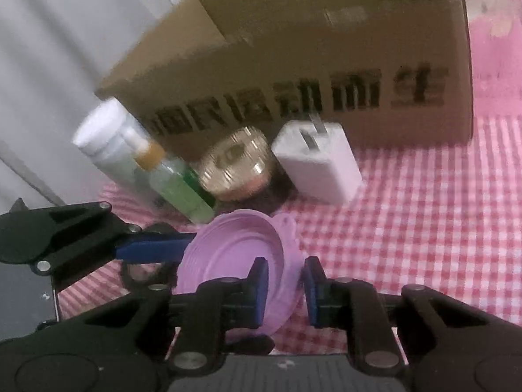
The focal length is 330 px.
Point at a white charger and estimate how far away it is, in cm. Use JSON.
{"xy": [320, 164], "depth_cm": 18.5}
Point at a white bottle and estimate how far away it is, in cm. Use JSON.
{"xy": [107, 138], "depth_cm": 22.1}
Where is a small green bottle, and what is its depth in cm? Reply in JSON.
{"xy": [179, 186], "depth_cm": 22.9}
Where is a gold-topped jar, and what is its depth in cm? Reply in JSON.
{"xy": [236, 164], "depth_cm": 21.7}
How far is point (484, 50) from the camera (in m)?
0.24
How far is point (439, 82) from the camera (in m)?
0.17
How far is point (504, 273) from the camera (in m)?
0.15
